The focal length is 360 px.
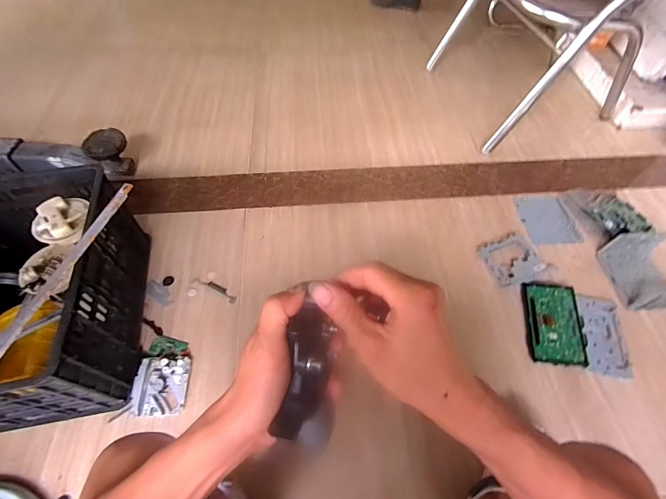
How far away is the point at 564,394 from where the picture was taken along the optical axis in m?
0.807

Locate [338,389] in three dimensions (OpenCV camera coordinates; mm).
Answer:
(12, 297, 767)

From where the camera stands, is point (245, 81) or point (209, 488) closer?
point (209, 488)

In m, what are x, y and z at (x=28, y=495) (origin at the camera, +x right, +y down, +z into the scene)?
(-0.584, 0.471, 0.689)

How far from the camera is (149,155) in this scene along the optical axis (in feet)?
3.875

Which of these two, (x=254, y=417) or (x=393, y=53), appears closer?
(x=254, y=417)

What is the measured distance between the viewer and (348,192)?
1115 millimetres

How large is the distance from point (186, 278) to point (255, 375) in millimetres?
766

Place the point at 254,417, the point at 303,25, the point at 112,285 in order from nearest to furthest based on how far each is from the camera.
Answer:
the point at 254,417
the point at 112,285
the point at 303,25

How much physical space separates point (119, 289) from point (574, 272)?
3.874 feet

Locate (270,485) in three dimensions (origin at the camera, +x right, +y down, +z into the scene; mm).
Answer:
(-121, 451, 694)

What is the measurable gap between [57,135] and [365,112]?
110.7cm

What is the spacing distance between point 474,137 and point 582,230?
45.1 cm

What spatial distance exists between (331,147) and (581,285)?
841mm

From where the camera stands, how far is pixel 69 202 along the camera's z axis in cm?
75.9

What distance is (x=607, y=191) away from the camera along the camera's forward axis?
3.573ft

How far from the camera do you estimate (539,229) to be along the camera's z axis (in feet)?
3.411

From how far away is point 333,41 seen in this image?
5.244ft

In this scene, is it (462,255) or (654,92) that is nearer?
(462,255)

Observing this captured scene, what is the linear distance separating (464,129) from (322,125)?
1.660 feet

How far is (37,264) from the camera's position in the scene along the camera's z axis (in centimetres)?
69.2

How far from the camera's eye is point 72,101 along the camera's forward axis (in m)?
1.296

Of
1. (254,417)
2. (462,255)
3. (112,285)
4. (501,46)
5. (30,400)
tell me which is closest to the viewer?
(254,417)
